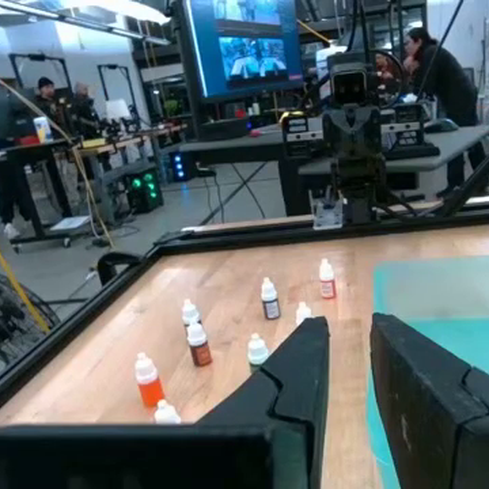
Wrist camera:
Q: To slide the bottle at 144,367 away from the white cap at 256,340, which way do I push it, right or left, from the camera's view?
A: Left
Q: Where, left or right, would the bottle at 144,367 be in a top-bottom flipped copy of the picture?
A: Left
